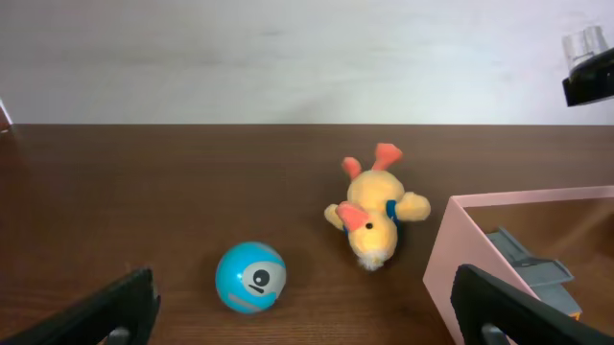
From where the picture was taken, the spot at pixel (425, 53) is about 56.4 centimetres away.
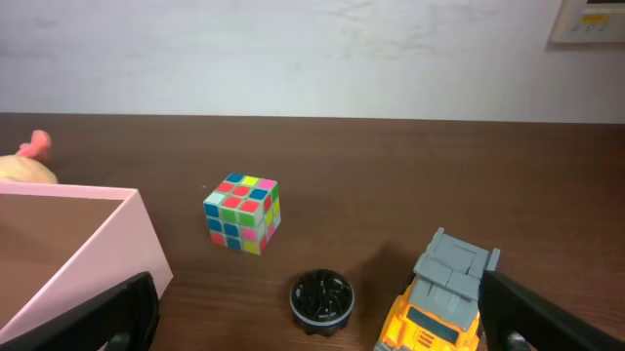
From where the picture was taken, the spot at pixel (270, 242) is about 33.9 centimetres away.
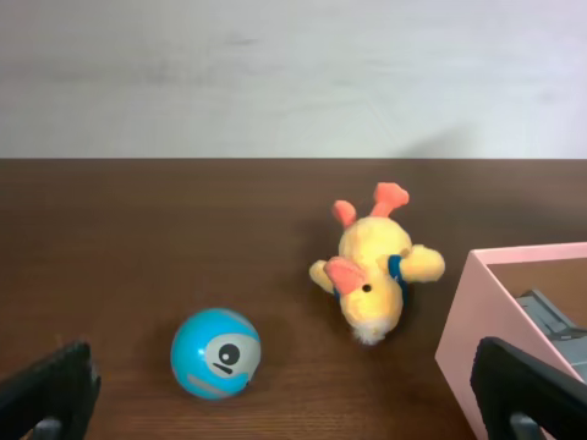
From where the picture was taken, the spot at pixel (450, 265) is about 40.4 centimetres away.
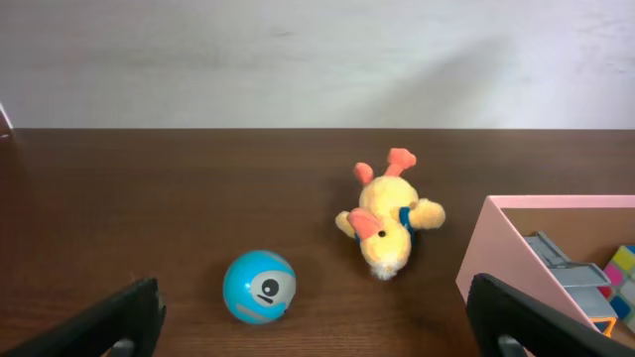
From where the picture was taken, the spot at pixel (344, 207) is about 41.1 centimetres away.
